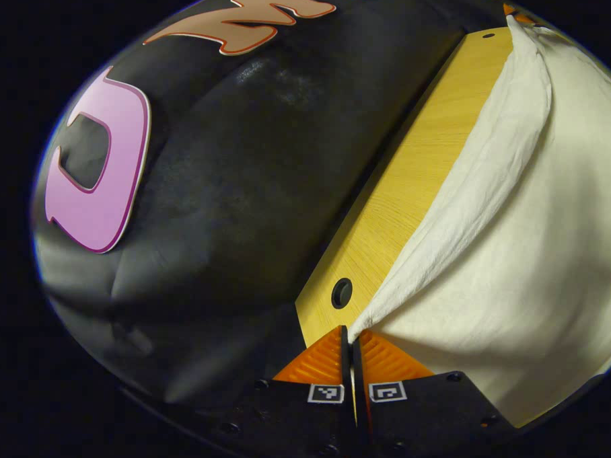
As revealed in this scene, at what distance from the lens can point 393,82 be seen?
280 mm

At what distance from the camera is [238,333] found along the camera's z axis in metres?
0.37

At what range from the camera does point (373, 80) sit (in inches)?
10.67

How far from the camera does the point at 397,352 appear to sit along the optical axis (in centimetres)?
8.5

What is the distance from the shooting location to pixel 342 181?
0.34 metres

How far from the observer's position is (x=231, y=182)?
0.27 metres

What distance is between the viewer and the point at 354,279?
0.30m

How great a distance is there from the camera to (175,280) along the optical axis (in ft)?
0.96

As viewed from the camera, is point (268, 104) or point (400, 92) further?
point (400, 92)

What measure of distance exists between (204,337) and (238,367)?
0.336 ft

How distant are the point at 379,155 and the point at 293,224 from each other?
0.682ft

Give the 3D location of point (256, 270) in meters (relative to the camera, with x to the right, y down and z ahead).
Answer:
(-0.084, 0.078, 0.349)

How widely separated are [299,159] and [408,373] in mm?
300

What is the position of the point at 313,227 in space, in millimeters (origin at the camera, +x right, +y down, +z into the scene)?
(14, -3, 358)

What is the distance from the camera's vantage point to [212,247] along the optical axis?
299mm

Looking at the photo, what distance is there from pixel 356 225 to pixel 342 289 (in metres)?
0.12

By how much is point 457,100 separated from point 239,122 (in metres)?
0.34

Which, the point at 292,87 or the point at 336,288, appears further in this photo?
the point at 336,288

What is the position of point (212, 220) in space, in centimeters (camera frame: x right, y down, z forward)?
(-13.2, -1.2, 28.5)

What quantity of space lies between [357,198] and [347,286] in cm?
18.2
